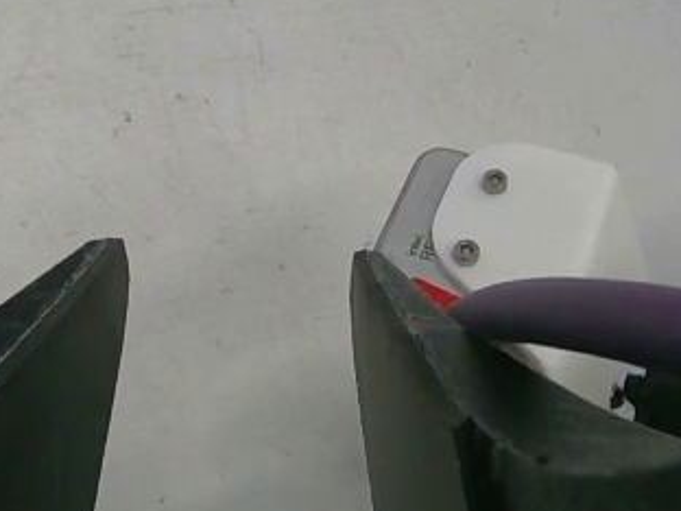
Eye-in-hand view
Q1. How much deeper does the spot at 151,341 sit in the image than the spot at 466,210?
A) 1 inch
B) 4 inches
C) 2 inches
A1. B) 4 inches

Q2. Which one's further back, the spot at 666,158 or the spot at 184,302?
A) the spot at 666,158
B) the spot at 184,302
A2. A) the spot at 666,158

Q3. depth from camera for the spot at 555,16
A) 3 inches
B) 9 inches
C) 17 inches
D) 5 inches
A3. C) 17 inches

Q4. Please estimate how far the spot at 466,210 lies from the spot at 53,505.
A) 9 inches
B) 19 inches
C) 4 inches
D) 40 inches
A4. C) 4 inches

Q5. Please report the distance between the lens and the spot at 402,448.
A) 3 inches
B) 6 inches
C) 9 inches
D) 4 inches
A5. D) 4 inches

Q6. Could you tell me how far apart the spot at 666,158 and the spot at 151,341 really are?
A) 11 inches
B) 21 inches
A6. A) 11 inches

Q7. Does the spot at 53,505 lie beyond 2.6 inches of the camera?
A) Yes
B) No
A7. A) Yes

